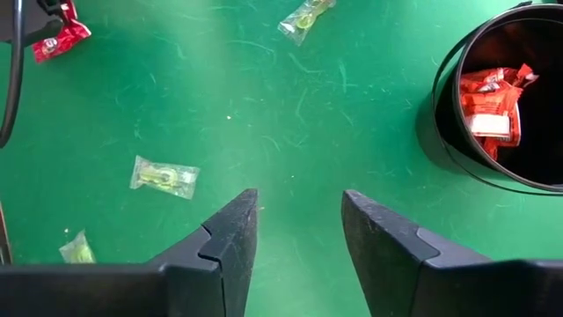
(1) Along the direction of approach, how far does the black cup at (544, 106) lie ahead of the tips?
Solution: approx. 18.8 centimeters
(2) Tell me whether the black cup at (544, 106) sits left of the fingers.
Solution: no
